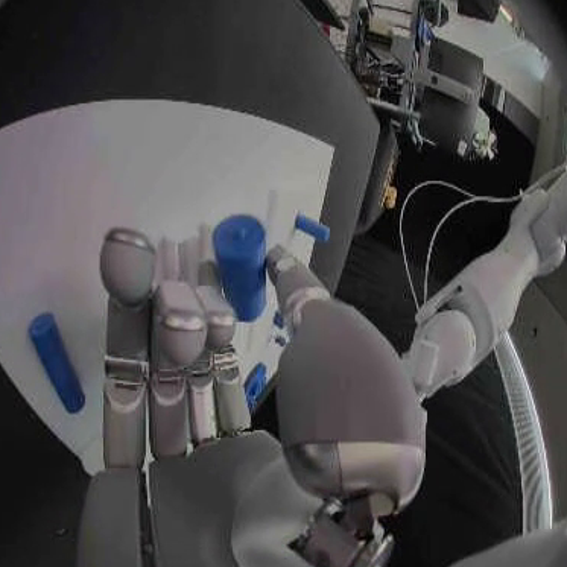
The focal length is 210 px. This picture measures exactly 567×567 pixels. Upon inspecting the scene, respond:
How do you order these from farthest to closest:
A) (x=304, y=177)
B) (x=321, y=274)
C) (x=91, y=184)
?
(x=321, y=274)
(x=304, y=177)
(x=91, y=184)

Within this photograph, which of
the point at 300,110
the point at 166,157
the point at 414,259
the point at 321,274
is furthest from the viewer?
the point at 414,259

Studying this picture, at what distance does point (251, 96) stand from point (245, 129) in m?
0.022

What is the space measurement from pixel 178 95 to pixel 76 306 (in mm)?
105

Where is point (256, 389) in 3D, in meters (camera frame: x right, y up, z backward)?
(-0.043, -0.140, -0.313)

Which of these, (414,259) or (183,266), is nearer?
(183,266)

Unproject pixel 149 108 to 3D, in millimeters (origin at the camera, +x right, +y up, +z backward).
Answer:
(-62, 73, -74)

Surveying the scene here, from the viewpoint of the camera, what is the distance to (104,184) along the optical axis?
67 millimetres

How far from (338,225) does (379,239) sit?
293.9cm

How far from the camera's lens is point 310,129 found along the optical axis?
21.5 centimetres

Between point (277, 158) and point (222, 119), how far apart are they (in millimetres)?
70

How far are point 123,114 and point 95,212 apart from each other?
0.040 meters

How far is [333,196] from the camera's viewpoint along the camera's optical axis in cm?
36.1

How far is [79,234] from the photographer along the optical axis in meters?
0.063

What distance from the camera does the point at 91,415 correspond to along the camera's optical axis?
8.5 centimetres

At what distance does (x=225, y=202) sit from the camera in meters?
0.141

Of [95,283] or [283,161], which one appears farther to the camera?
[283,161]

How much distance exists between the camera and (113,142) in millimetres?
64

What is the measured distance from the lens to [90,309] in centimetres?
7.6

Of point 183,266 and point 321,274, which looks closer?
point 183,266

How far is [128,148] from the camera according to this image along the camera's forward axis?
0.072m

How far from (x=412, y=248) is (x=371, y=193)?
1.830 m

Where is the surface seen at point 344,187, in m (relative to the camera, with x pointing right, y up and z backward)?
(0.128, 0.159, -0.403)
